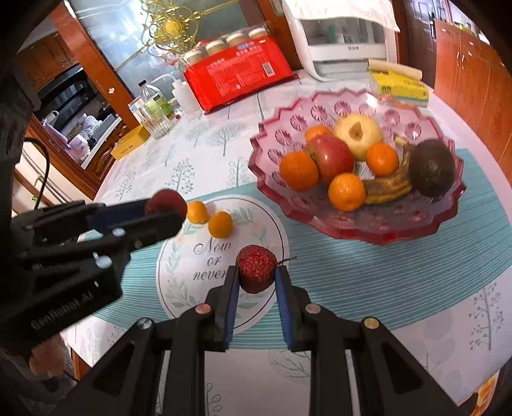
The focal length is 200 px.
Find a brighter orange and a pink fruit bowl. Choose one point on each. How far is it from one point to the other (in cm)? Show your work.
Brighter orange: at (297, 168), depth ≈ 18.7 cm
Pink fruit bowl: at (415, 215), depth ≈ 14.6 cm
Difference in the image plane ≈ 12.5 cm
Depth difference = 18.7 − 14.6 = 4.1 cm
Distance = √(difference in the image plane² + depth difference²) = √(12.5² + 4.1²) = 13.2 cm
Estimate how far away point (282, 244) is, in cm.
23.0
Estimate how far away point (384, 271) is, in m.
0.172
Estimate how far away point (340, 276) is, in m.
0.188
